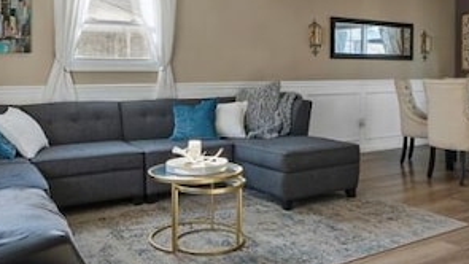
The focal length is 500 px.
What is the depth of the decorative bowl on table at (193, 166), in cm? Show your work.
Edge pixels: (165, 167), (229, 164)
True span ~ 38.7 cm
Span in the image = sqrt((229 - 165)**2 + (167 - 164)**2) = 64 px
Depth = focal length * true span / span in the image = 500 * 38.7 / 64 = 302.3 cm
